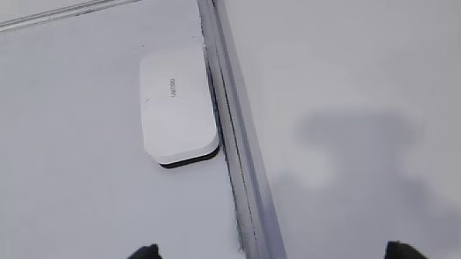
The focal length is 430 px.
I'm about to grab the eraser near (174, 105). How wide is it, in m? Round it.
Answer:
Somewhere near 0.06m.
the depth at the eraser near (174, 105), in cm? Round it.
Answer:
38cm or so.
